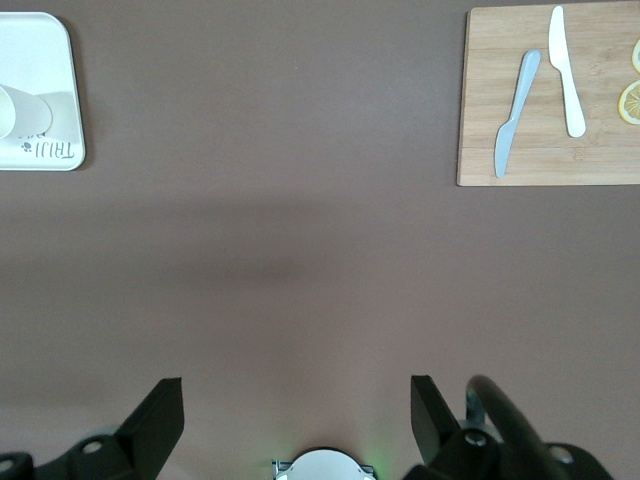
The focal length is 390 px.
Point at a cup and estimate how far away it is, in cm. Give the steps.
Position in the image: (25, 114)
Edges: (26, 93), (26, 135)
Apparent size = 135 − 93 = 42 px
Physical size ≈ 5.7 cm
Depth = focal length × physical size / apparent size = 390 × 5.7 / 42 = 52.9 cm
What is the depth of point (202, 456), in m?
0.72
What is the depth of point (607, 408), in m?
0.66
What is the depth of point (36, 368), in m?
0.69
